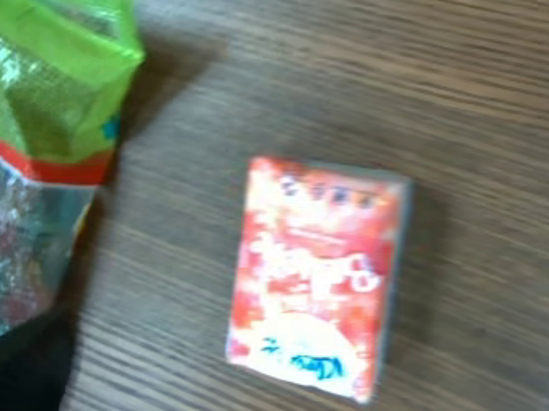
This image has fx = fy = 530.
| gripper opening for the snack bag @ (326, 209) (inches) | 2 |
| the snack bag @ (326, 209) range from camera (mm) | 167 |
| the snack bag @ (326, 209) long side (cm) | 7 |
